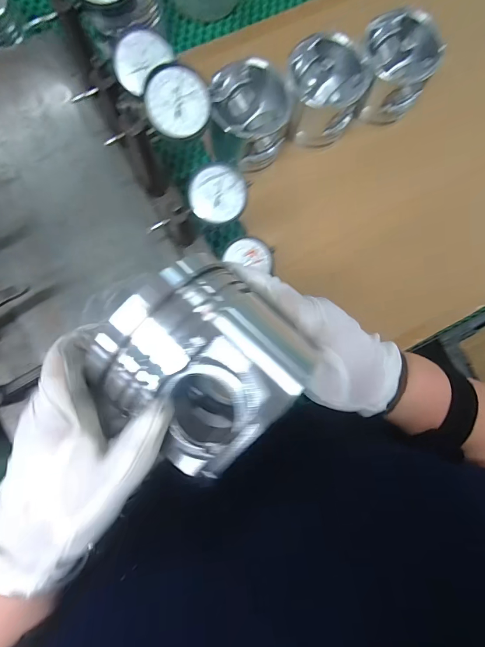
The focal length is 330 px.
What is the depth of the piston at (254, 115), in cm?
46.8
